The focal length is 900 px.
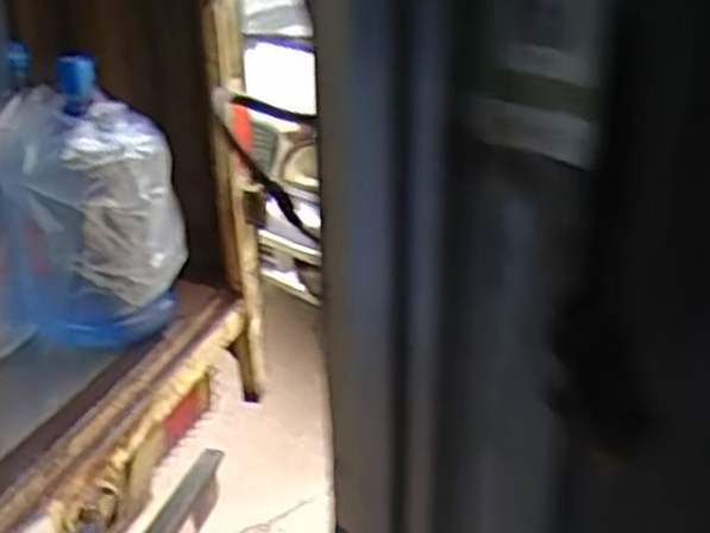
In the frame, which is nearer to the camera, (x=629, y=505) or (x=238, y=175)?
(x=629, y=505)

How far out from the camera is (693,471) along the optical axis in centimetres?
59.3

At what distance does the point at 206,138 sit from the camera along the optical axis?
1.696m

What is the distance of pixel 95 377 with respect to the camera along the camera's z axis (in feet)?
5.109

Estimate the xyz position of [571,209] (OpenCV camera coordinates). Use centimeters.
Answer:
(15.3, -4.0, 63.7)

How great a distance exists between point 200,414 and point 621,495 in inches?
48.92

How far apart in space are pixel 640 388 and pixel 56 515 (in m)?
0.970

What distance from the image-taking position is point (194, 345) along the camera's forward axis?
63.10 inches

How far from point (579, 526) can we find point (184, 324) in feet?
3.624

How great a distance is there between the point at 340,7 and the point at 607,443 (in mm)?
332

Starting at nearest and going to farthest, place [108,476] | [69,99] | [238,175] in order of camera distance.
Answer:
1. [108,476]
2. [69,99]
3. [238,175]

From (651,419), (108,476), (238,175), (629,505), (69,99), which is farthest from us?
(238,175)

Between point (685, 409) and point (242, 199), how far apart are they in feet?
4.526

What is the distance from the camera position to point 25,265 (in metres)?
1.633

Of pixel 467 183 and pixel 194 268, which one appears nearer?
pixel 467 183

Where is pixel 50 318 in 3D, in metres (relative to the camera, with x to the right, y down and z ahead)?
(-0.561, 0.095, 1.648)

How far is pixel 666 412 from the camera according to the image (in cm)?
53.8

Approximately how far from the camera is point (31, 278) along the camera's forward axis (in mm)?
1638

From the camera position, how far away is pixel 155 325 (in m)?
1.652

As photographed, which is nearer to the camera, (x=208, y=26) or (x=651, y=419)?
(x=651, y=419)

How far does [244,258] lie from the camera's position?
181.3 centimetres

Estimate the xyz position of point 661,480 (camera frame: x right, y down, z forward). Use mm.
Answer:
(204, 142, 601)

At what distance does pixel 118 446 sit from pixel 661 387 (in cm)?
105.2
